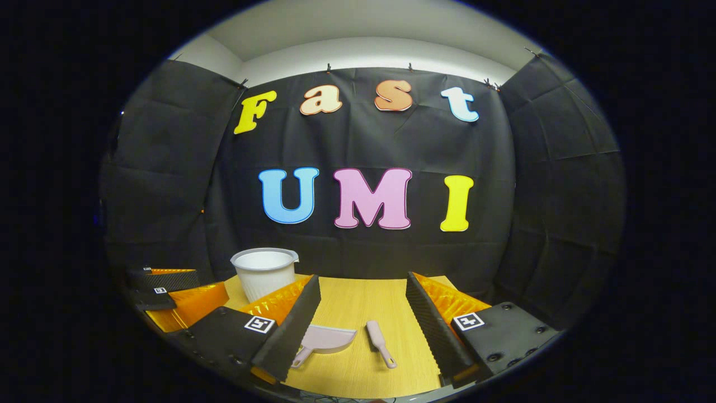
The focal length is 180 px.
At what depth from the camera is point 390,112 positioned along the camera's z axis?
0.623m

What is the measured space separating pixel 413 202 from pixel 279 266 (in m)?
0.536

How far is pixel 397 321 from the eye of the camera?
0.463 m

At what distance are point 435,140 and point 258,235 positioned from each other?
0.954 meters

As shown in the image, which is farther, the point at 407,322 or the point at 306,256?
the point at 306,256

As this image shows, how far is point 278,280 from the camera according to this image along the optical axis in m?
0.412

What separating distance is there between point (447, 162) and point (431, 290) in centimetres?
67.1

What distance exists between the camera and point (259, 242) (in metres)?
0.801

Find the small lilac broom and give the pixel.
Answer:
(379,342)

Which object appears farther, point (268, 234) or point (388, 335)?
point (268, 234)

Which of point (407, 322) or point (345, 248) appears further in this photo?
point (345, 248)

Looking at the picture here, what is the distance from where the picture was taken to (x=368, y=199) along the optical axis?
68.9 cm

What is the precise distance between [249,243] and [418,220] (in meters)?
0.851

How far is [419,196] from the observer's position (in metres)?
0.675

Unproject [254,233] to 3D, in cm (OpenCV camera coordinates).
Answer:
(-53.6, 15.8, 79.4)

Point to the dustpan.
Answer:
[328,338]

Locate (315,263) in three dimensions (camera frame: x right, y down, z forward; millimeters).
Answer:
(-203, 305, 782)

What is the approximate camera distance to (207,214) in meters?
0.708

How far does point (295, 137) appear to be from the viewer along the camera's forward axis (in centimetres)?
68.3
